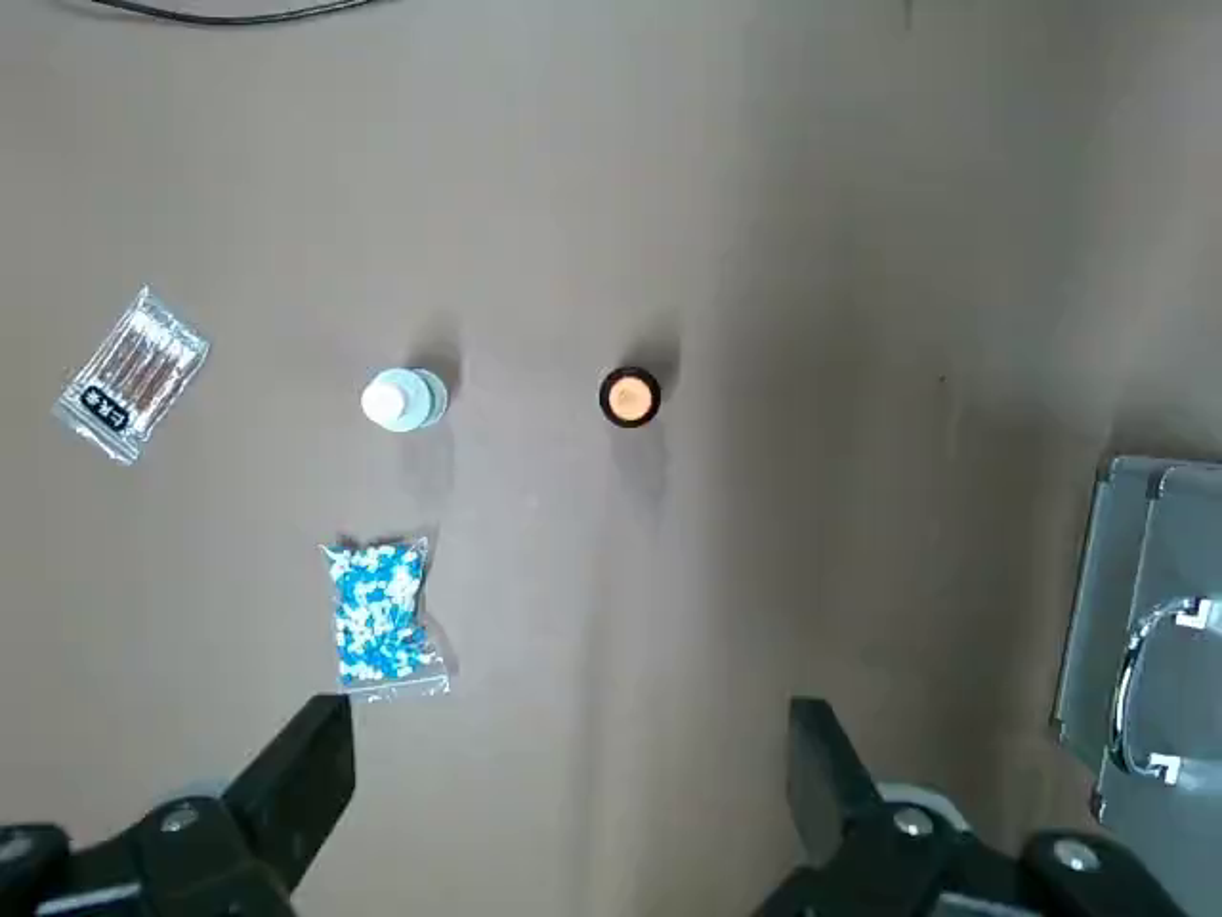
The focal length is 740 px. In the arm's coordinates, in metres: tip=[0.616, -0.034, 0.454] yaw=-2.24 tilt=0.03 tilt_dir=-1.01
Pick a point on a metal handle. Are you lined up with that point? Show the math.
Metal handle: pixel (1186, 612)
Where the gripper would land: (607, 477)
Error right in the picture ≈ 0.338 m
Error up in the picture ≈ -0.058 m
Picture right, in the arm's axes = (cos(yaw), sin(yaw)) = (cos(-2.24), sin(-2.24)) = (-0.620, -0.784)
Picture up, in the arm's axes = (-sin(yaw), cos(yaw)) = (0.784, -0.620)
Move = error right · picture right + error up · picture up = 0.338 · (-0.620, -0.784) + (-0.058) · (0.784, -0.620) = (-0.255, -0.229) m
Target = tip + move = (0.616, -0.034) + (-0.255, -0.229) = (0.361, -0.263) m
Length of the move = √((-0.255)² + (-0.229)²) = 0.343 m
Lined up (within 0.02 m)? 0.343 ≥ 0.02, so no
